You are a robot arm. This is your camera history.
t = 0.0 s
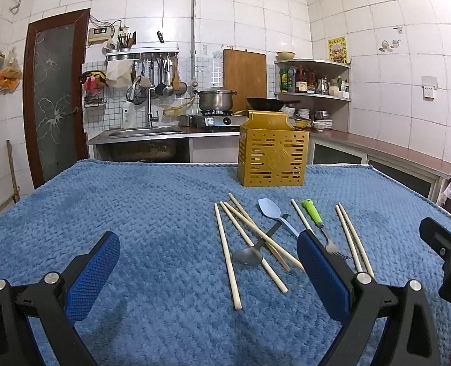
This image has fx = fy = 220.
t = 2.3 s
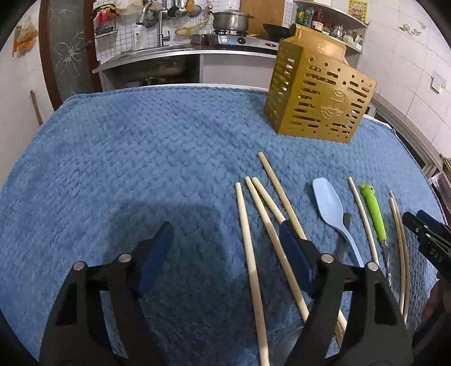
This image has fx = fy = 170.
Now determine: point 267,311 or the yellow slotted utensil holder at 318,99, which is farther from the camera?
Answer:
The yellow slotted utensil holder at 318,99
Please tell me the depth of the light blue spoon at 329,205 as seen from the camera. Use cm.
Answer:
Approx. 15.2 centimetres
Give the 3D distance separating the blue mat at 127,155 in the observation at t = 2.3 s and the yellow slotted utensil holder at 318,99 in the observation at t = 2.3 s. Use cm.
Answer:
Approx. 25.5 centimetres
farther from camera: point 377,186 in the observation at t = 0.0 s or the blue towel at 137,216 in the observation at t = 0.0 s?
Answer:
Point 377,186 in the observation at t = 0.0 s
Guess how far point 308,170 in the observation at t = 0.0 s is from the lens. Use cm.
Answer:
Approx. 59.8 centimetres
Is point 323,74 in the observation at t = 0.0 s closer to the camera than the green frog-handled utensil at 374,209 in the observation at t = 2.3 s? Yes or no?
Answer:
No
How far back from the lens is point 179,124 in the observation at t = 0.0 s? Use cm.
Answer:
Approx. 170.7 centimetres
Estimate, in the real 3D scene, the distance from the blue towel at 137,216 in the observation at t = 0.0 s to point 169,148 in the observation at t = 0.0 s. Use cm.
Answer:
Approx. 103.8 centimetres
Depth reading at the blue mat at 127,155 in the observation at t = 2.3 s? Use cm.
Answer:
Approx. 18.3 centimetres
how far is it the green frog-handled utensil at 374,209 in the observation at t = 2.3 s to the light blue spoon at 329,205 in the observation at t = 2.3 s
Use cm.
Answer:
Approx. 7.8 centimetres
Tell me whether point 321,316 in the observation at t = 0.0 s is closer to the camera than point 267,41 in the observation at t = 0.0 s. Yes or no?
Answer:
Yes
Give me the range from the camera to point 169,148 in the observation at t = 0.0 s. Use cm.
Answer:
Approx. 131.8 centimetres
